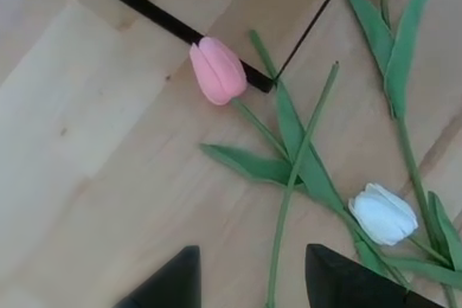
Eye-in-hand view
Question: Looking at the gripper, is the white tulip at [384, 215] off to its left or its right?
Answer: Going by the photo, right.

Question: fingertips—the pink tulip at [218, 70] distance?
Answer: That's about 17.6 cm.

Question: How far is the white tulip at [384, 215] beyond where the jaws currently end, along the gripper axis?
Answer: About 14.3 cm.

